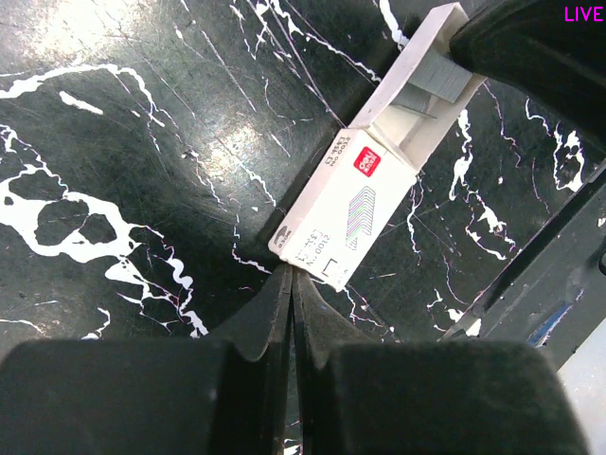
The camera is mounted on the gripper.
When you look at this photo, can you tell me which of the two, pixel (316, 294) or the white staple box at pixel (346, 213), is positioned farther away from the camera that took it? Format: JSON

{"value": "white staple box at pixel (346, 213)"}

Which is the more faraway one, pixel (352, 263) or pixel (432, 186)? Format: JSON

{"value": "pixel (432, 186)"}

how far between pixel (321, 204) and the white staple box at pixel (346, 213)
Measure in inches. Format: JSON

{"value_in": 0.4}

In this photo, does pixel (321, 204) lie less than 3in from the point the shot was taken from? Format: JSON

{"value": false}

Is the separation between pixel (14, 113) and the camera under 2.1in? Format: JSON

{"value": false}

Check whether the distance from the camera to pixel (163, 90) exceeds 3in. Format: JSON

{"value": true}

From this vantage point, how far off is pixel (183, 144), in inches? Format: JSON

{"value_in": 4.7}

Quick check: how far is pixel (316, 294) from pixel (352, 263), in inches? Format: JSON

{"value_in": 1.3}

